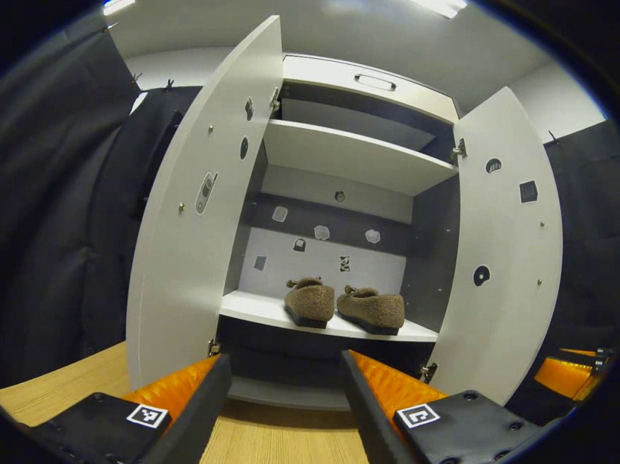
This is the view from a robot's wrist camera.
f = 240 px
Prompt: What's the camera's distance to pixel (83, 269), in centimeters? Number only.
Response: 62.1

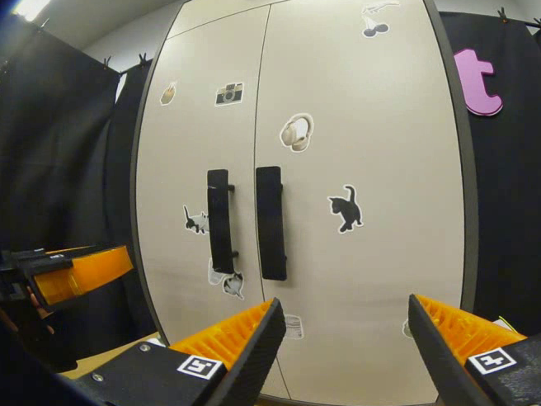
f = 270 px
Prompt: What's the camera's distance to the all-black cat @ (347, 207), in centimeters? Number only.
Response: 28.9

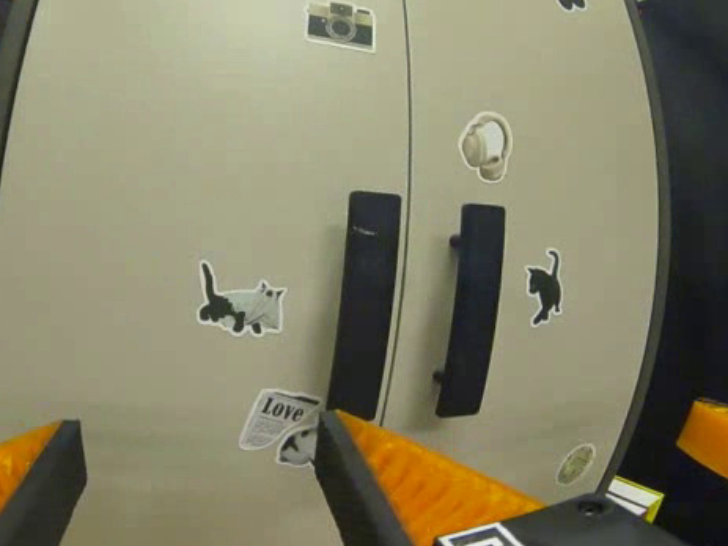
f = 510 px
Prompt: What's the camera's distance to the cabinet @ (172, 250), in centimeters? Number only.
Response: 27.3

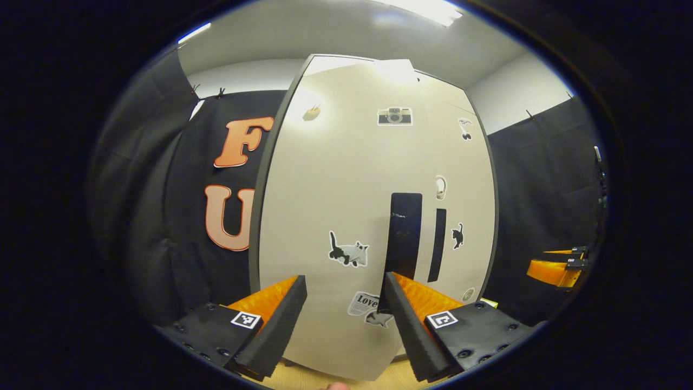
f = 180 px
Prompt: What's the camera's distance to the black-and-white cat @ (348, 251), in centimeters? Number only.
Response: 25.8

